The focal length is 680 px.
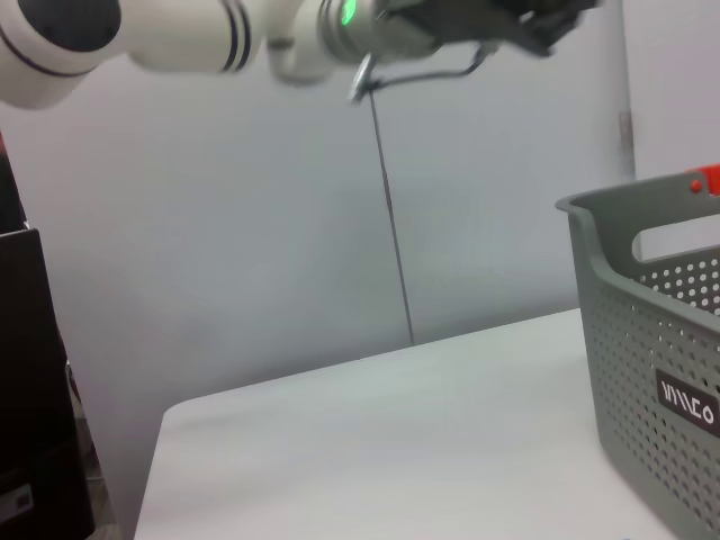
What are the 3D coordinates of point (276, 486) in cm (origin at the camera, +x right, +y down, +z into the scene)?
(-7.5, 17.6, 56.5)

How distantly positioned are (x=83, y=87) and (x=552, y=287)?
1.952 feet

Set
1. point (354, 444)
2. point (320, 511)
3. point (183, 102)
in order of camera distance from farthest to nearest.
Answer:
1. point (183, 102)
2. point (354, 444)
3. point (320, 511)

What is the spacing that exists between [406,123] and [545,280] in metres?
0.267

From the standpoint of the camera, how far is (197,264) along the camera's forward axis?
0.790 meters

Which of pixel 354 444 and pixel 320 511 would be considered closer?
pixel 320 511

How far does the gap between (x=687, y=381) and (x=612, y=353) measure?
0.088m

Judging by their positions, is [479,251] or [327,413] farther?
[479,251]

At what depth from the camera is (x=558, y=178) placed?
2.731ft

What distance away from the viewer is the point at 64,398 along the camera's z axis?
0.711 metres

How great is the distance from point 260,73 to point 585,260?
452mm

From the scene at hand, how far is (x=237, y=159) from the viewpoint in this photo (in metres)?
0.773

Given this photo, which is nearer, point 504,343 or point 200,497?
point 200,497

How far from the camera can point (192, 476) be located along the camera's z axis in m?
0.609

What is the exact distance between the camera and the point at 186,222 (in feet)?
2.551

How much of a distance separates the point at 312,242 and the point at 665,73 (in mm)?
440

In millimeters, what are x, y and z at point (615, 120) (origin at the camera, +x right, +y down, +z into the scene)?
(296, -181, 816)

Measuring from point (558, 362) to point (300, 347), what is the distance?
30.6 centimetres

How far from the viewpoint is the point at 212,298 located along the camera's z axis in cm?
80.1

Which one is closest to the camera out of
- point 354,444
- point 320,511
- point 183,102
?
point 320,511

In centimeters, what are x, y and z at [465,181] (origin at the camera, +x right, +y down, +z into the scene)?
(11.8, -11.0, 81.9)

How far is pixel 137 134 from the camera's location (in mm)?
749

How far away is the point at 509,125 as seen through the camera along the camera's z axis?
80.7 centimetres
